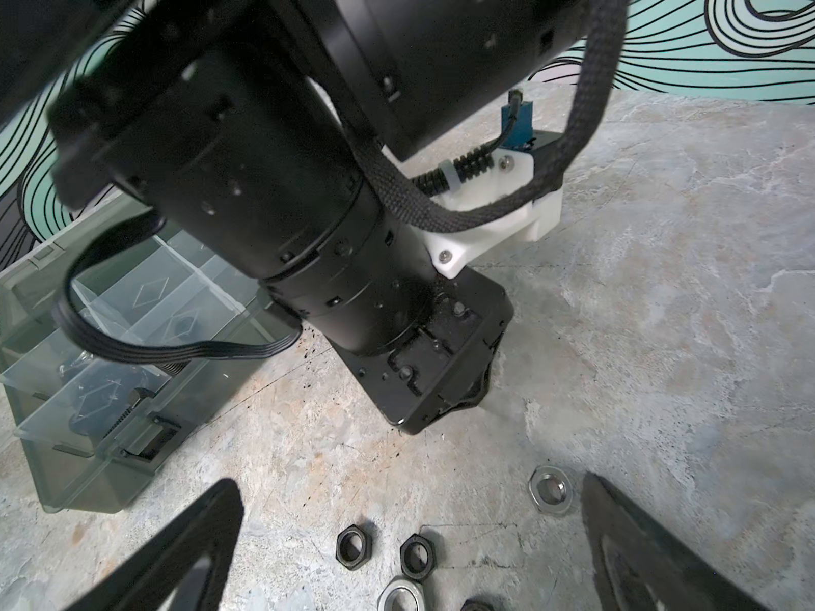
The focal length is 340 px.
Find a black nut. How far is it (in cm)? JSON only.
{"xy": [415, 550], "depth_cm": 18.6}
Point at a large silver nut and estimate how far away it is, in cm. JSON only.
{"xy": [551, 491], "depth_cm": 18.5}
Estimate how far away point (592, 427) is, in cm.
20.4
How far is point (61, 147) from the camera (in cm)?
8.0
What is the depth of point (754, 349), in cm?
21.0
